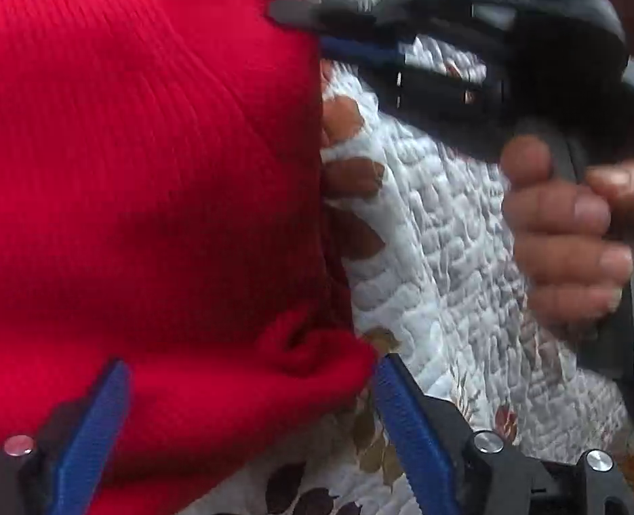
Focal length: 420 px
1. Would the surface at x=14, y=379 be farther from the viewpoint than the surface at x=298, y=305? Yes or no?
No.
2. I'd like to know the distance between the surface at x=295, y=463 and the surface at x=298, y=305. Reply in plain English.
About 80 millimetres, straight-line.
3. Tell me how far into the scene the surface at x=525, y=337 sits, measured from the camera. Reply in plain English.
About 368 millimetres from the camera.
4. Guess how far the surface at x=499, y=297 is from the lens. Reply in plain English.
Close to 343 millimetres.
